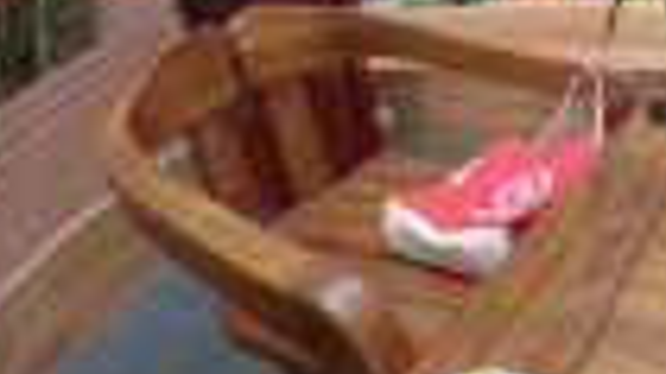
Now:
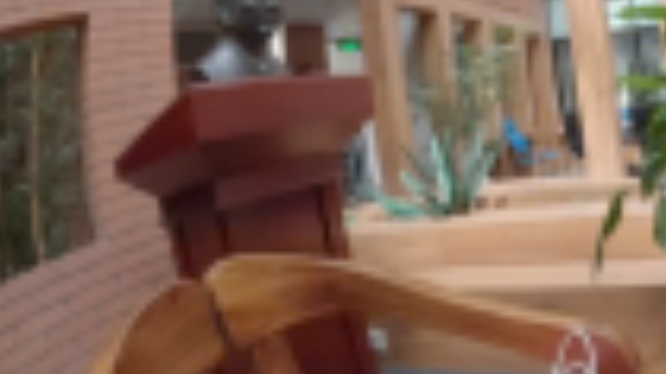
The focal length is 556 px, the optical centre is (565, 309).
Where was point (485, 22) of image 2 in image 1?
out of view
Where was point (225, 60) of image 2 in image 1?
out of view
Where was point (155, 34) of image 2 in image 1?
out of view
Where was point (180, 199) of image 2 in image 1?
out of view
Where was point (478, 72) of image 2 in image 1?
out of view
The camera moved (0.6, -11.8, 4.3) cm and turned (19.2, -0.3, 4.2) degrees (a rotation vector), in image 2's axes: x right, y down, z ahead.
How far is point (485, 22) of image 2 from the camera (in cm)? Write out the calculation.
Same point in image 1: out of view, so can't triangulate
Depth by eye ≈ 650.0 cm
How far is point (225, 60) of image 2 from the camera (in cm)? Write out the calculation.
Same point in image 1: out of view, so can't triangulate
Depth by eye ≈ 116.7 cm
